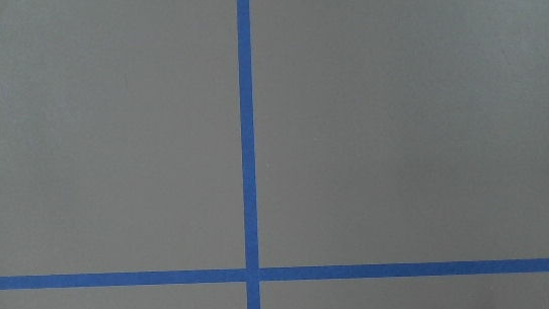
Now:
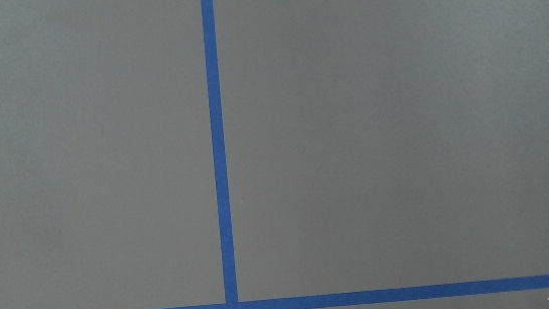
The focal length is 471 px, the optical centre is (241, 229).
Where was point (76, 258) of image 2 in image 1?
[94, 215]
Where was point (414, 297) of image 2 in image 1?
[440, 272]
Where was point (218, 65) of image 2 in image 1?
[250, 21]
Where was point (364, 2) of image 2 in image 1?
out of view
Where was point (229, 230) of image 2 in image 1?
[253, 194]
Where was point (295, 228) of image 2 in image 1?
[321, 195]
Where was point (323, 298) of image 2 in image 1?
[346, 269]
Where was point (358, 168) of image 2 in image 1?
[390, 137]
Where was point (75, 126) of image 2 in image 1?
[98, 77]
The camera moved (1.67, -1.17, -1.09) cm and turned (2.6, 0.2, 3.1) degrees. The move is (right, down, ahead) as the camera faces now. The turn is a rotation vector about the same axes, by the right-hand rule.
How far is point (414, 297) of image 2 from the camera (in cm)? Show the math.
Match in image 1: (440, 272)
Lens distortion: small
Without the rotation = (440, 272) rotated by (-2.6, -0.2, -3.1) degrees = (442, 283)
Shift in x = 442 - 414 = 28 px
Pixels from centre = 442 - 241 = 201 px
Depth = (focal length * move right - pixels from centre * move ahead) / shift = (471 * 1.67 - 201 * (-1.09)) / 28 = (786.57 - (-219.09)) / 28 = 1005.66 / 28 = 35.9 cm
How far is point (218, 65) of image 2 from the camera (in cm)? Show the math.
Match in image 1: (250, 21)
Lens distortion: small
Without the rotation = (250, 21) rotated by (-2.6, -0.2, -3.1) degrees = (238, 46)
Shift in x = 238 - 218 = 20 px
Pixels from centre = 238 - 241 = -3 px
Depth = (focal length * move right - pixels from centre * move ahead) / shift = (471 * 1.67 - (-3) * (-1.09)) / 20 = (786.57 - 3.27) / 20 = 783.3 / 20 = 39.2 cm
